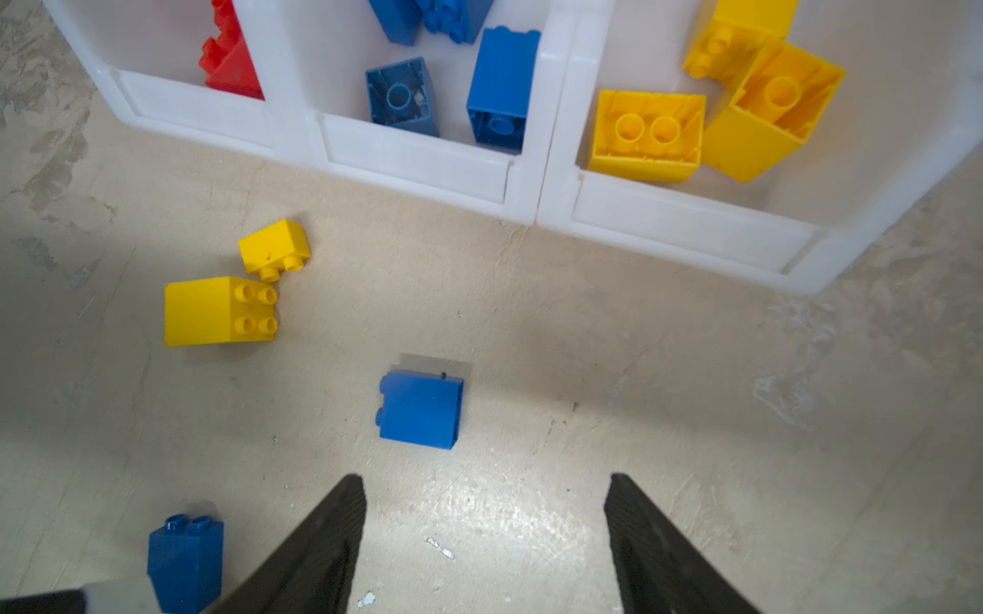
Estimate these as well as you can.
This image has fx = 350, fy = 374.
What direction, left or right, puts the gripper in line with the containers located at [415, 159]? left
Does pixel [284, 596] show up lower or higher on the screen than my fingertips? lower
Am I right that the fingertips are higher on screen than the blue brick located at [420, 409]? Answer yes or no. no
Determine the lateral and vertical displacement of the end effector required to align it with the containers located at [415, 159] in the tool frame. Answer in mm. left 30 millimeters; up 70 millimeters
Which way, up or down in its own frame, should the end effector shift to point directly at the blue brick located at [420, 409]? down
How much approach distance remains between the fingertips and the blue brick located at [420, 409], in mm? 73 millimeters
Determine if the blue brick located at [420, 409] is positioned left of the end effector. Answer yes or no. yes
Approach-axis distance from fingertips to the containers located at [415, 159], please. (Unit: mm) 108 millimeters
